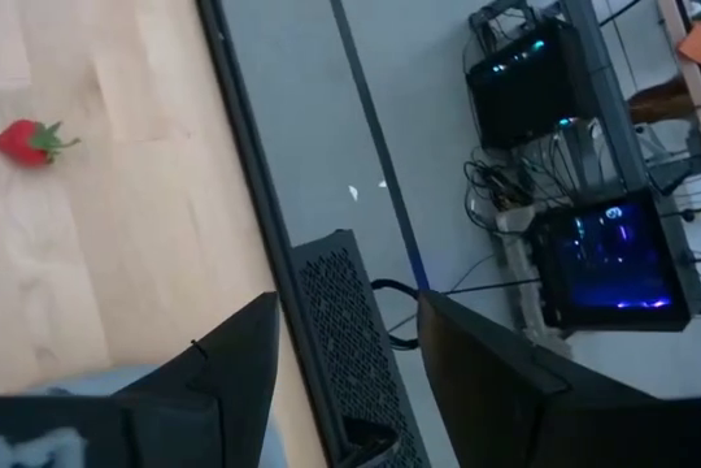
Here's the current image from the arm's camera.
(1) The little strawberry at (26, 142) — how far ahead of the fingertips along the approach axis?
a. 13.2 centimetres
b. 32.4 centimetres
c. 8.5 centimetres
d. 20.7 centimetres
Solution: d.
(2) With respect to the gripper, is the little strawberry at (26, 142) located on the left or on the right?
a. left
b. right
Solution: a.
